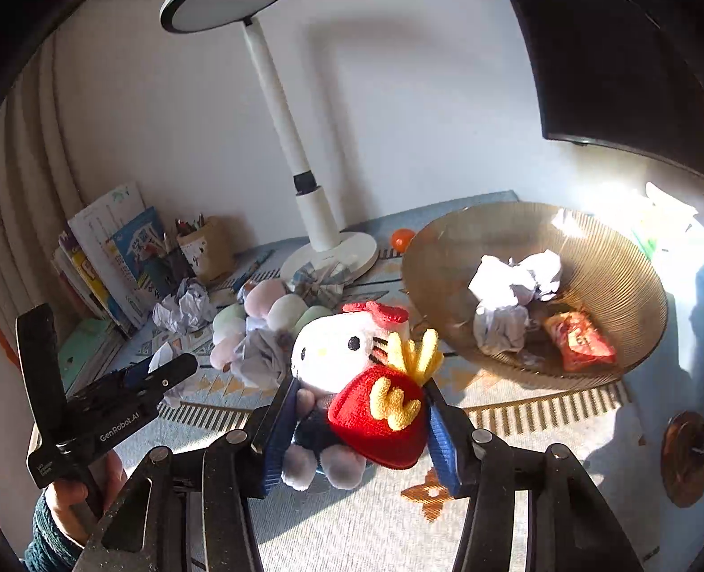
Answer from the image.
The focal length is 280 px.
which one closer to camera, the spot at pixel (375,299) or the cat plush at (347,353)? It looks like the cat plush at (347,353) is nearer.
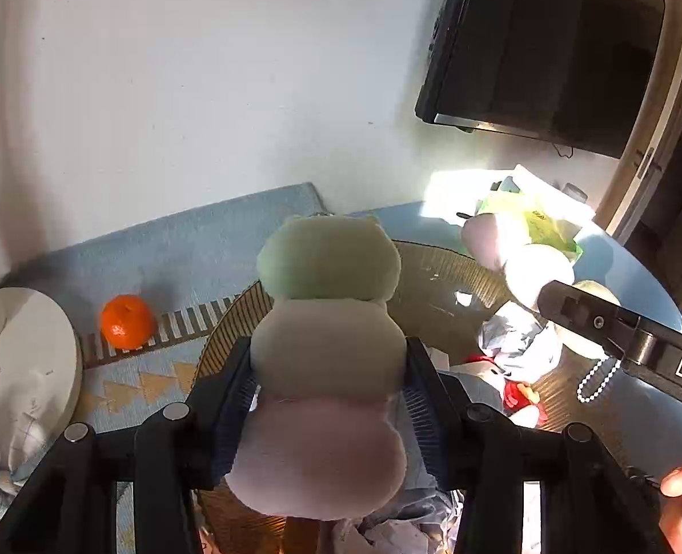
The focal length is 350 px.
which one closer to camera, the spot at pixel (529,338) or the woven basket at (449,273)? It looks like the spot at pixel (529,338) is nearer.
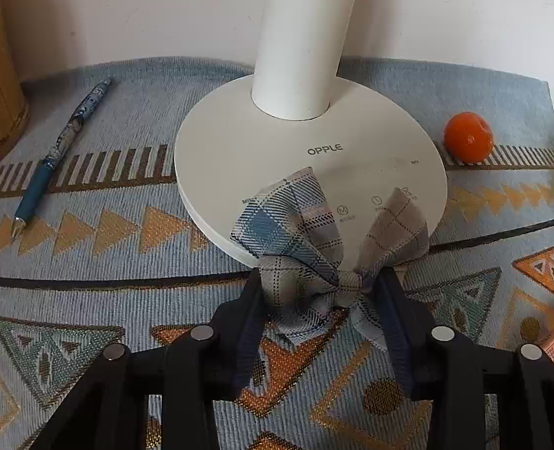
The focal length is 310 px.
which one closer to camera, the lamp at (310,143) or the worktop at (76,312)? It looks like the worktop is nearer.
